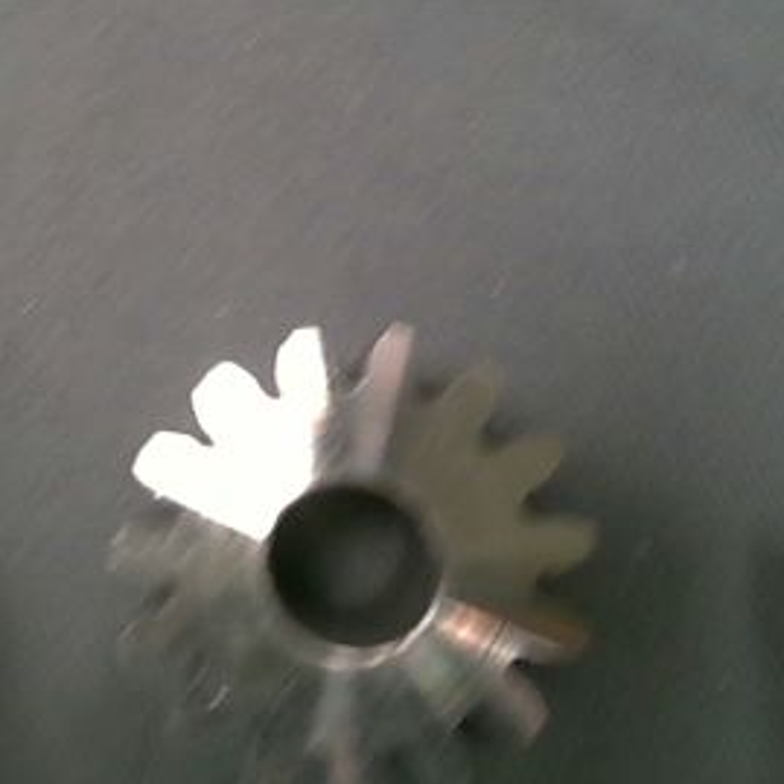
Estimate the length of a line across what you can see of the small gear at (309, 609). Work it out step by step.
Actual span ≈ 3.6 cm
Endpoints: (199, 707), (496, 444)
Span in pixels = sqrt((496 - 199)^2 + (707 - 444)^2) = 397 px
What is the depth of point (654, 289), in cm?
12.2
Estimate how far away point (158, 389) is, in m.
0.12
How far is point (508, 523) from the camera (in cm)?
10.2
